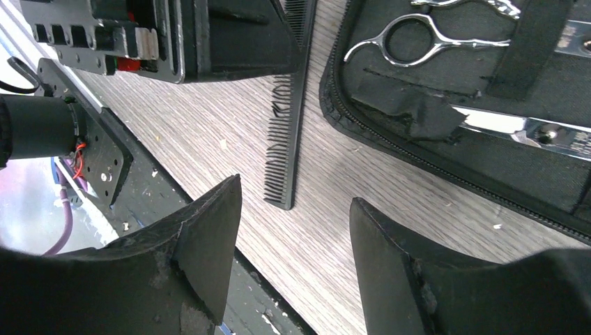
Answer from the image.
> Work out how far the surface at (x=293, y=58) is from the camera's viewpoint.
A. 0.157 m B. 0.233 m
A.
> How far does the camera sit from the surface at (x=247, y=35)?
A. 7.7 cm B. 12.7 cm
B.
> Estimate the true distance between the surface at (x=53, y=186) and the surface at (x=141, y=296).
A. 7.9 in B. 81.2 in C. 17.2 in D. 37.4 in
C.
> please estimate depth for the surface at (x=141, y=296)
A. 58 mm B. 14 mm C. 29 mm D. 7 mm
A.
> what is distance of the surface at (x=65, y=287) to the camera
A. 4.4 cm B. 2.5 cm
A.
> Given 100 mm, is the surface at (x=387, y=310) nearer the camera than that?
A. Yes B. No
A.
